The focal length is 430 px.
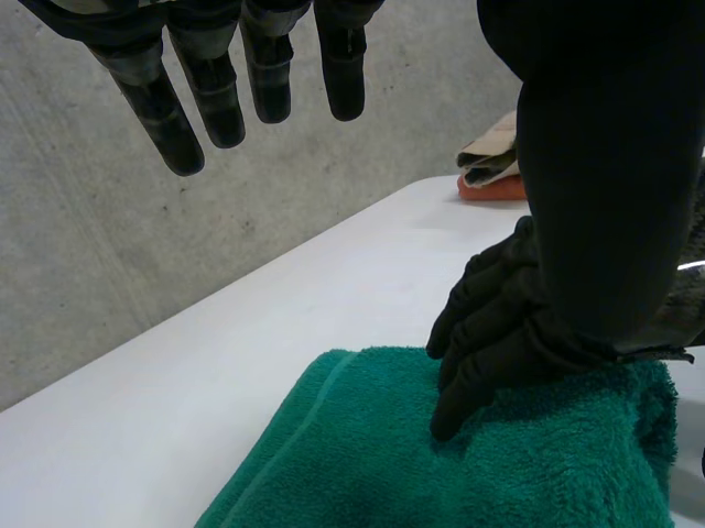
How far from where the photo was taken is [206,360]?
0.47m

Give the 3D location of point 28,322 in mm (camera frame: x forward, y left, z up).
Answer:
(548, 416, -71)

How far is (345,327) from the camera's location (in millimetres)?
442

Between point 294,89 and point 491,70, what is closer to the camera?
point 294,89

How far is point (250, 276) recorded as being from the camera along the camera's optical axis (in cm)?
71.7

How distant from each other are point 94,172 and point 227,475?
18.70 inches

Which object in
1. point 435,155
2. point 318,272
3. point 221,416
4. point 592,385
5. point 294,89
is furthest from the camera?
point 435,155

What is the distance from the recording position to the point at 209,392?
409mm

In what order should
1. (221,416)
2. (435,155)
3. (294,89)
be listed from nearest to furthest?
(221,416) < (294,89) < (435,155)

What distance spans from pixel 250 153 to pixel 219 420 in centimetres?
49.1

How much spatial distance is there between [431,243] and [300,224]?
306mm

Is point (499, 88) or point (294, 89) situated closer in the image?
point (294, 89)

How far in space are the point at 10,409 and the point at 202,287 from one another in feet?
0.93

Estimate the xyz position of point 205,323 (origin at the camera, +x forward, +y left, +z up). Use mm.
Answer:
(581, 199, -76)

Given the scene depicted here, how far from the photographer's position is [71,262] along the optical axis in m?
0.57

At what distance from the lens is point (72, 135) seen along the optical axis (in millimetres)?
562

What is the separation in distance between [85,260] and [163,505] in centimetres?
41.3

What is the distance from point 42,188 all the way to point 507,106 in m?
1.12

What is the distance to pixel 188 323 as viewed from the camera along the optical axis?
1.982 feet

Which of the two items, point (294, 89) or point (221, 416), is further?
point (294, 89)

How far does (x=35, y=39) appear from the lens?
0.53 meters

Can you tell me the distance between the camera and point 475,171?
0.65 meters

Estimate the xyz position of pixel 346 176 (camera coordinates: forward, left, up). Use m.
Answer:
(0.865, 0.014, 0.183)
